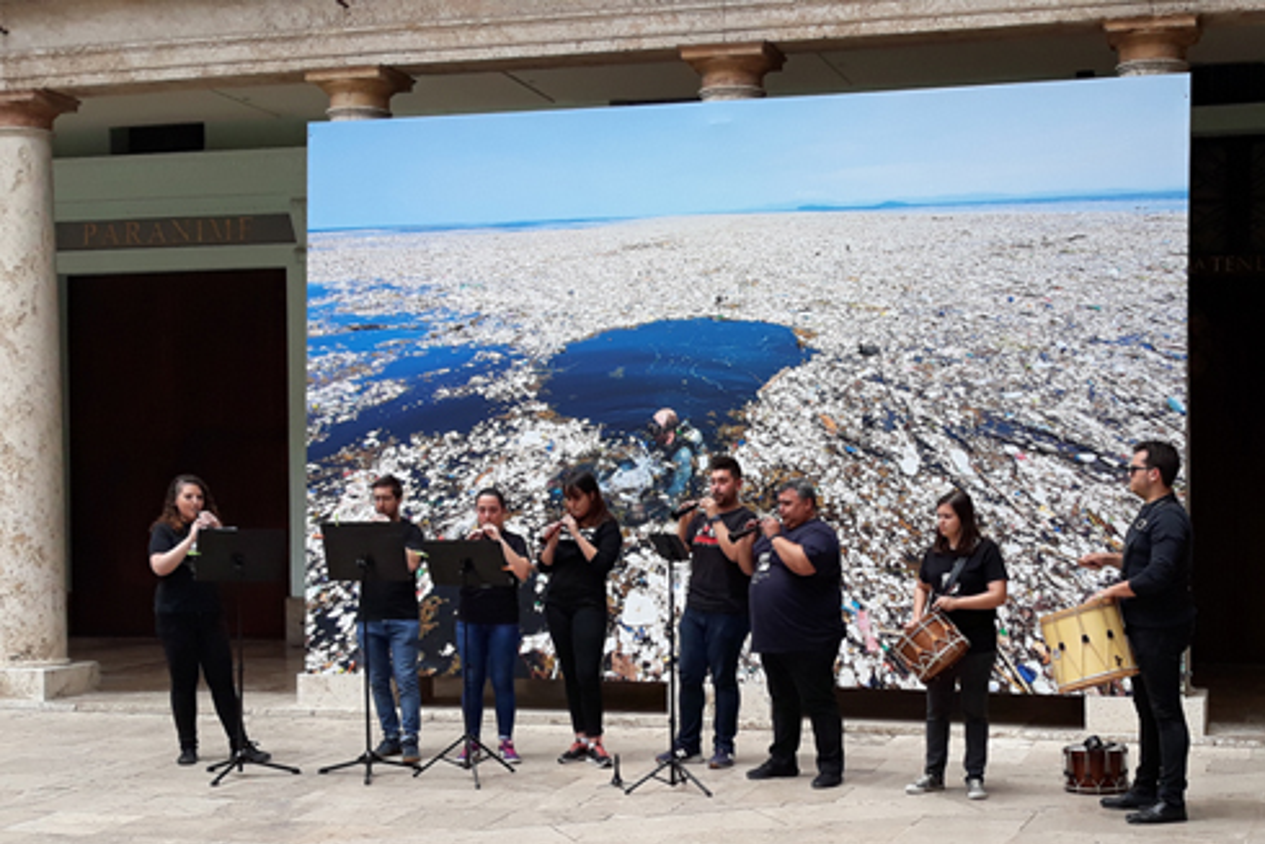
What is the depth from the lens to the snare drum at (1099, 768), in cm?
871.9
